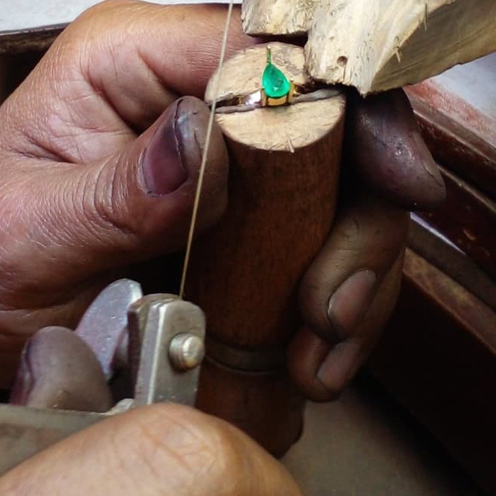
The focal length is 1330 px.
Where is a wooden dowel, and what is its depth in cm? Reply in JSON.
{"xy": [265, 245], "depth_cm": 27.3}
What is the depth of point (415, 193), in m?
0.27
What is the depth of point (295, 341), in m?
0.30
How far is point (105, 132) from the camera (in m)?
0.31
